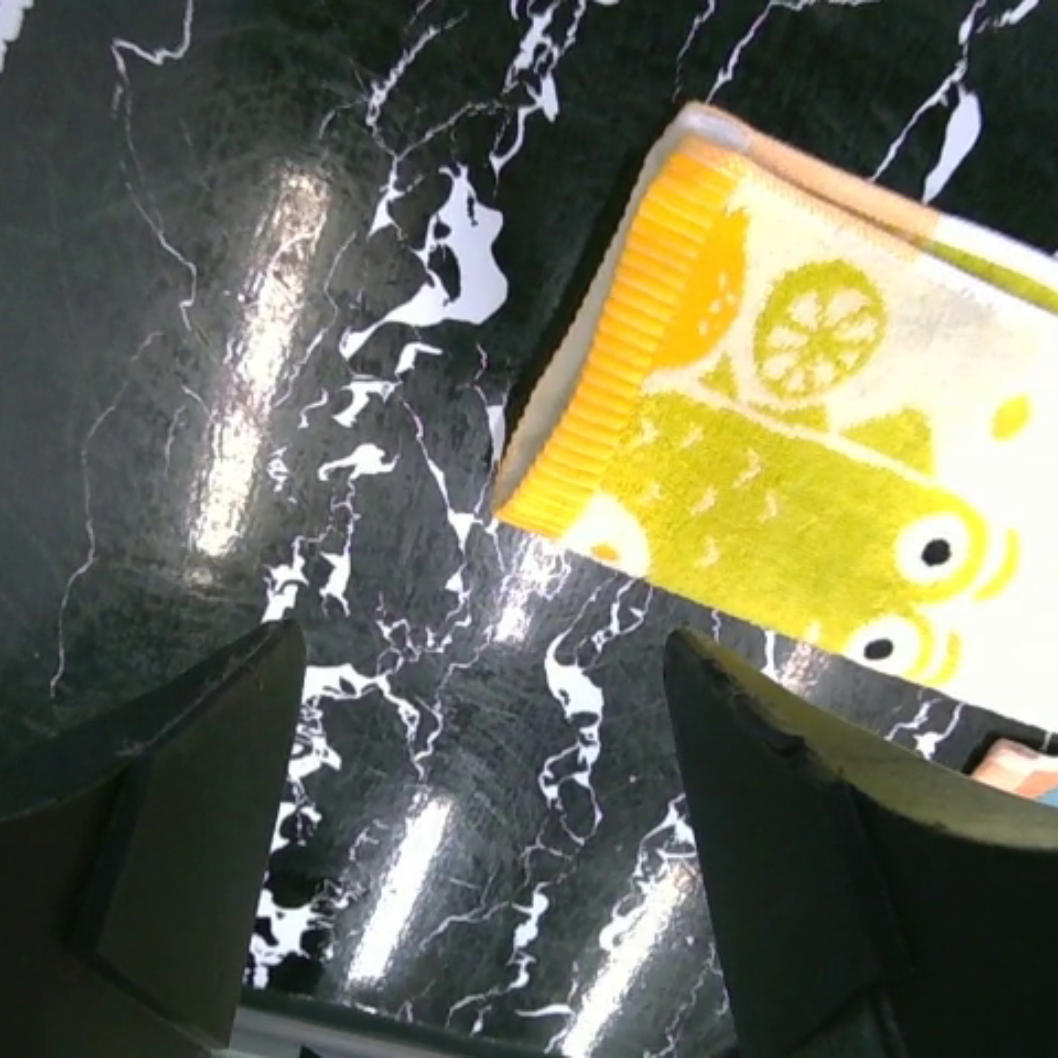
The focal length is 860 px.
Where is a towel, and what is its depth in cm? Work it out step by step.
Pixel: (827, 408)
Edges: (832, 651), (1009, 240)
Span in the image = sqrt((1009 - 832)^2 + (651 - 240)^2) = 447 px
Actual span ≈ 12.5 cm
Depth = focal length * actual span / span in the image = 860 * 12.5 / 447 = 24.0 cm
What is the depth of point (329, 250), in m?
0.228
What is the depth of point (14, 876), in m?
0.061
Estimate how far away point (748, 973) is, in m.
0.102
